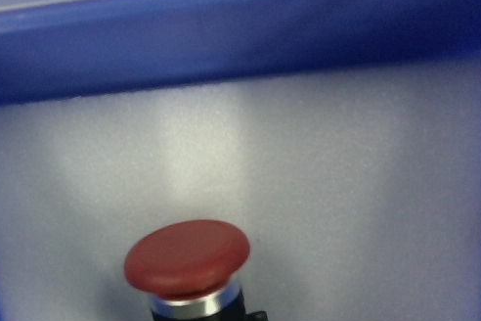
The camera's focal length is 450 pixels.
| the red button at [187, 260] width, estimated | 38 millimetres |
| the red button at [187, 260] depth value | 130 millimetres |
